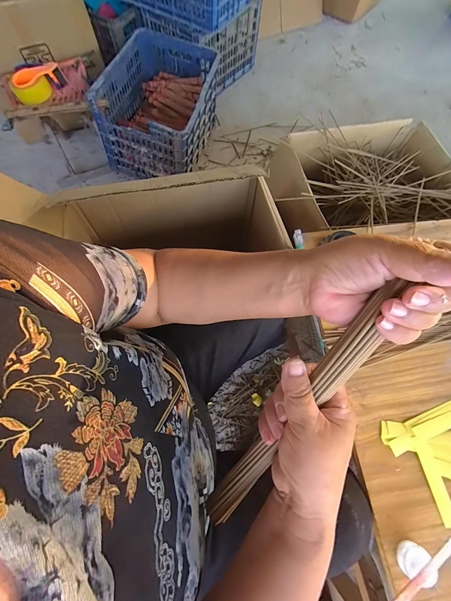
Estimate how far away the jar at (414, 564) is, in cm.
31.8
